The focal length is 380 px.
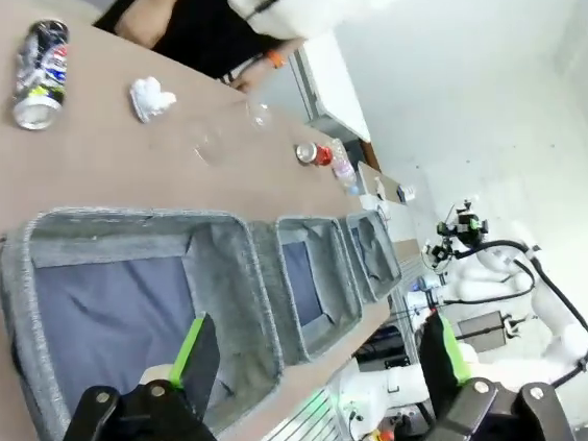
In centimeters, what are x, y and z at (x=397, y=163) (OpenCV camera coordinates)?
(105.2, -58.4, 371.9)

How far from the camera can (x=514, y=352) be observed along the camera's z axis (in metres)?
3.072

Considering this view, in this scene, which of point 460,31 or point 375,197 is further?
point 460,31

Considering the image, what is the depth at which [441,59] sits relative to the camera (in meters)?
2.820

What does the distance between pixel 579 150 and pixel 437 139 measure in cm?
147.7

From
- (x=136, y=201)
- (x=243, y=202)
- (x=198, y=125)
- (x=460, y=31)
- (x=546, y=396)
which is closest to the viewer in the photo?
(x=546, y=396)

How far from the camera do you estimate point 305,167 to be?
2.996ft

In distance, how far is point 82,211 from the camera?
257 mm

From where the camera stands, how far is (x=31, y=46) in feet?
0.947

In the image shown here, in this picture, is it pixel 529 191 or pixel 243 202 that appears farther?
pixel 529 191

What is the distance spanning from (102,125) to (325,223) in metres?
0.479

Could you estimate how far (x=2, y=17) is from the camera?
0.287m

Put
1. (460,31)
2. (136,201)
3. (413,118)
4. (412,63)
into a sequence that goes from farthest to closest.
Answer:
(413,118), (412,63), (460,31), (136,201)

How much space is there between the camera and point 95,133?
0.391m

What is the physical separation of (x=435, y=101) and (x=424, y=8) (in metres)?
1.563

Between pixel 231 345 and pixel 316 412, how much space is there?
21.64 inches

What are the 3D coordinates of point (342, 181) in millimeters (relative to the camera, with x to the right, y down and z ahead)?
(141, -113, 1095)

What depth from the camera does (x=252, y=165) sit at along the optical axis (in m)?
0.690

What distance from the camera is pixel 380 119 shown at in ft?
12.490

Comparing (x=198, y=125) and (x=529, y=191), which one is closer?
(x=198, y=125)

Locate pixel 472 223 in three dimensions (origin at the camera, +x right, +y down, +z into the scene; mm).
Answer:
(510, 8, 1000)

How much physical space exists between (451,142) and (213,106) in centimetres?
336.1

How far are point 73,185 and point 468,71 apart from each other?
11.770ft
